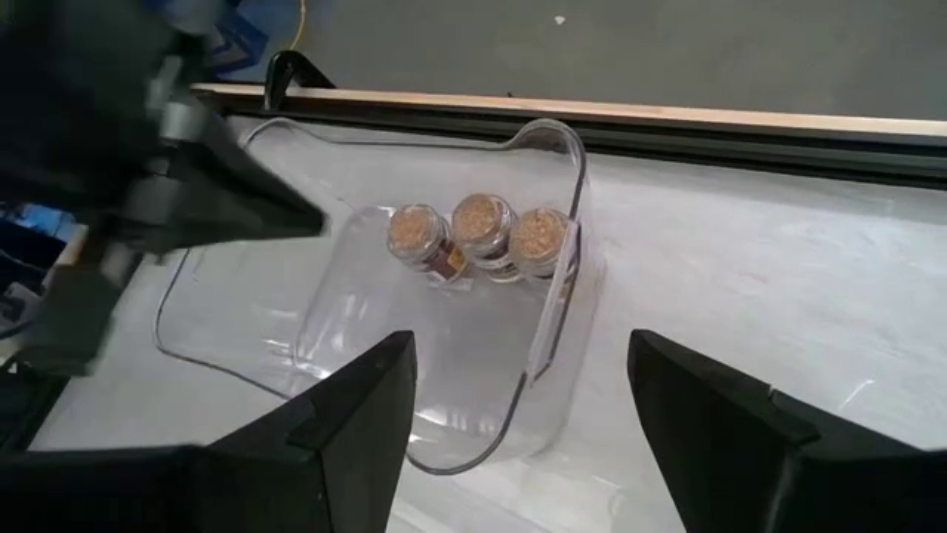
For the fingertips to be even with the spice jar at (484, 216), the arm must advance 181 millimetres.
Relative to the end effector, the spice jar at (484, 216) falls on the left.
